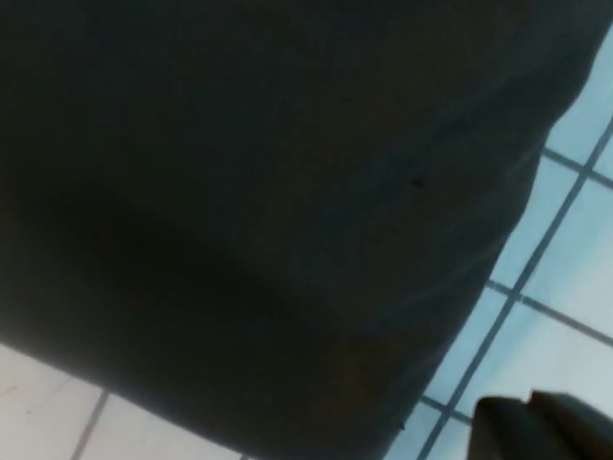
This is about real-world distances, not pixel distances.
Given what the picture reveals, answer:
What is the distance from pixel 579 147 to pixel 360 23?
2.83 inches

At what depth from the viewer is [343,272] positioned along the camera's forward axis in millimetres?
214

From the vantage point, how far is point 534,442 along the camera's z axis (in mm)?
94

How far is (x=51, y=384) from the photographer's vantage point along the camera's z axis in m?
0.235

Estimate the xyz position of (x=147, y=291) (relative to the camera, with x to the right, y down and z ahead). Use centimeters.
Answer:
(-4.5, 1.7, 21.5)

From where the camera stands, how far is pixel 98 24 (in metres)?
0.205

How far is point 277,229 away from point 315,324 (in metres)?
0.029

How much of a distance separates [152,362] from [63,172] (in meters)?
0.059

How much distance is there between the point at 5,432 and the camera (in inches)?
9.32

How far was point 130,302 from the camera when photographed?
216 mm

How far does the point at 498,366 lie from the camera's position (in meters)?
0.234

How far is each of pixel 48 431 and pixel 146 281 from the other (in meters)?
0.064

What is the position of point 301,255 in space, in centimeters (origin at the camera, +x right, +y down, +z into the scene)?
(-0.1, 0.7, 21.2)

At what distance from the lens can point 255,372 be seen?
8.65 inches

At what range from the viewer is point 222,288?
0.215 m

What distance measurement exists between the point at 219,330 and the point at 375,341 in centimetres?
4.4

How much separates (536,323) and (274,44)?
11.0cm

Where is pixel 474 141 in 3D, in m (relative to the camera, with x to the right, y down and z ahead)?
(0.044, -0.023, 0.212)
